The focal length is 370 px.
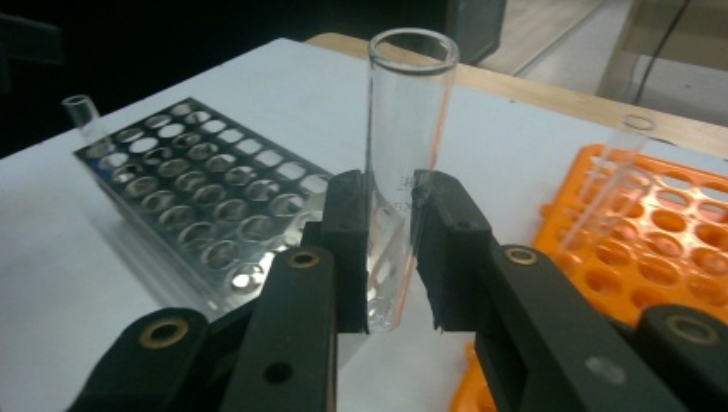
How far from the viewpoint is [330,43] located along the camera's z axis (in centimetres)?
63.8

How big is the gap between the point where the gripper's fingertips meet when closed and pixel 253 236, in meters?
0.118

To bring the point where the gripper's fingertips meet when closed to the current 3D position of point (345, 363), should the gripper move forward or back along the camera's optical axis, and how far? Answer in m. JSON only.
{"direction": "forward", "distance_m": 0.113}

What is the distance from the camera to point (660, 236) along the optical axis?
22.1cm

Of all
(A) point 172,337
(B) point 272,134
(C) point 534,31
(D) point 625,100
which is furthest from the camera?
(C) point 534,31

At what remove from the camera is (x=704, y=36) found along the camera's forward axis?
1118mm

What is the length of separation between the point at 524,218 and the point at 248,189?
21.4cm

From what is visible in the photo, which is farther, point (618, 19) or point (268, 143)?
point (618, 19)

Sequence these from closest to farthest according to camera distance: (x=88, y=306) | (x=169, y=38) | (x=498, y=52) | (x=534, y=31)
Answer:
(x=88, y=306), (x=169, y=38), (x=498, y=52), (x=534, y=31)

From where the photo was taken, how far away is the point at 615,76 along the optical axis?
1.390 m

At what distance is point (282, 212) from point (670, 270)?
0.721 ft

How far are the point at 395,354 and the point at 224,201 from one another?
14.1 centimetres

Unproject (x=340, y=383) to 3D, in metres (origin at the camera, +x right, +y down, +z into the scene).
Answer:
(-0.013, 0.105, 0.218)

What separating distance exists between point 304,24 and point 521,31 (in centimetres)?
183.2

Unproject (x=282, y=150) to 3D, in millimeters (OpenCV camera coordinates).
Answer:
(-57, -39, 264)

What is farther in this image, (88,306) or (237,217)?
(88,306)

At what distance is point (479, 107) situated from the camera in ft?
1.407

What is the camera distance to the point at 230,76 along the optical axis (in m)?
0.530

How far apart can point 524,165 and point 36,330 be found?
40.6cm

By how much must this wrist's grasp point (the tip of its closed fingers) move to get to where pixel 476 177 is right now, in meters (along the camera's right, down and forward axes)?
(0.094, -0.032, 0.228)

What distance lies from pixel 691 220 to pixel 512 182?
0.129 metres

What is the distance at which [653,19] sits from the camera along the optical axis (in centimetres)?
118.7

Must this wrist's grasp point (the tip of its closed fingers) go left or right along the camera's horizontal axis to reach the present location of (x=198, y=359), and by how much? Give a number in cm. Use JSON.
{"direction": "left", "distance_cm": 3.3}

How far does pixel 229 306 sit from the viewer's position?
17.7cm

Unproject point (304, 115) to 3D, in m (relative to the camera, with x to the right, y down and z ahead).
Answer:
(-0.069, -0.105, 0.438)

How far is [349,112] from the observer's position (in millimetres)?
438

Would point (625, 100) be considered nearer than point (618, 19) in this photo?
Yes
